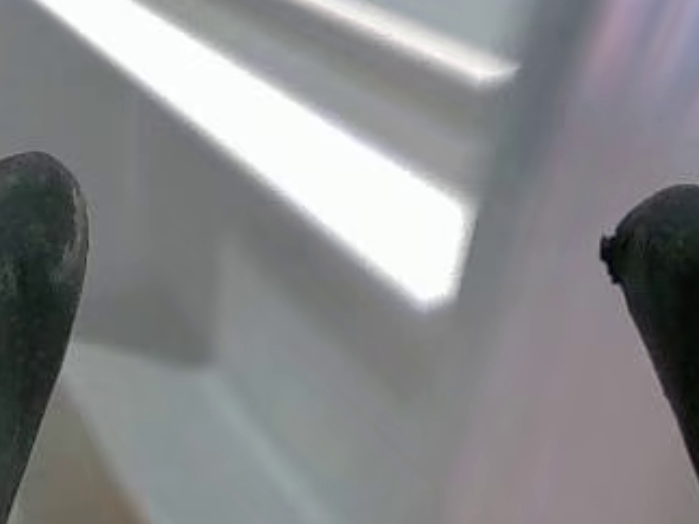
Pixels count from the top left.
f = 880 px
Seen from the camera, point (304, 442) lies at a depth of 409 mm.
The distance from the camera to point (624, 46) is 135 mm.
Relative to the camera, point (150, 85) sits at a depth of 271 mm.
